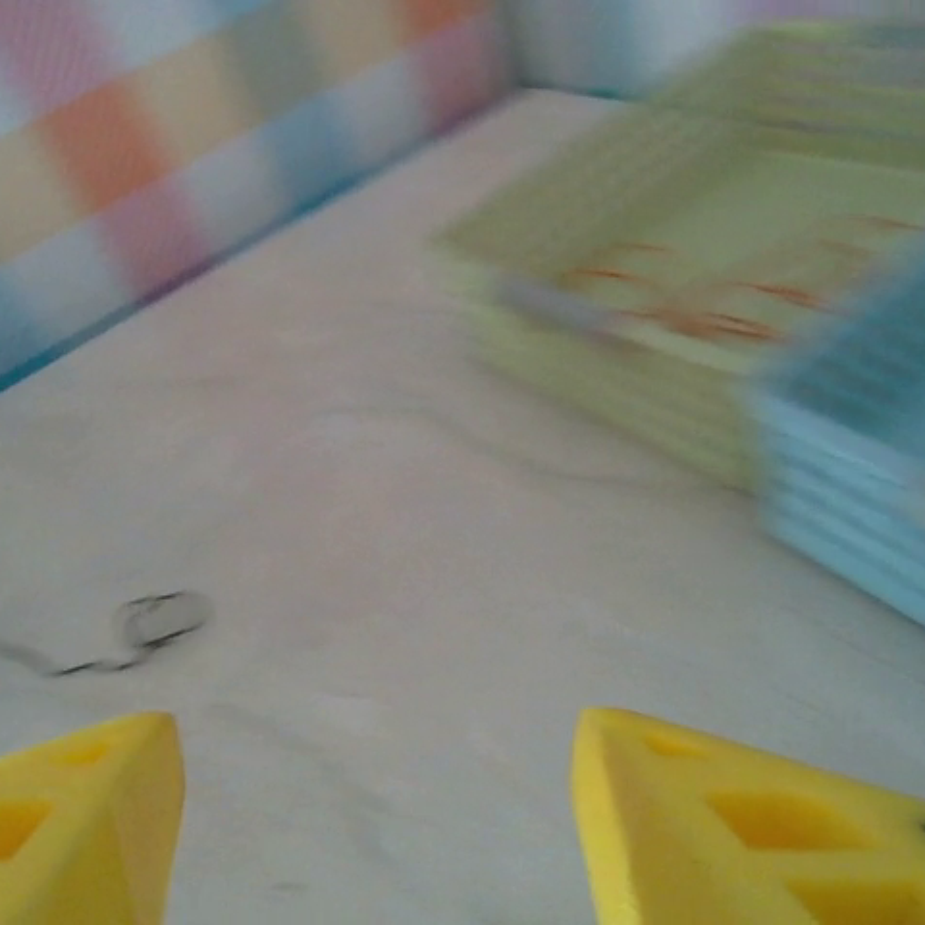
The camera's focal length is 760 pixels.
how much further forward from fingertips to the green basket at <634, 278>
[centimetres] Leave out the unit. Answer: 40.1
If the hand keeps moving straight where it points, how far until the fingertips are level with the blue basket at <875, 413> in centimetres? Leave out the unit. Answer: 22.7
Say whether the green basket at <634, 278> is left of the gripper. Answer: no
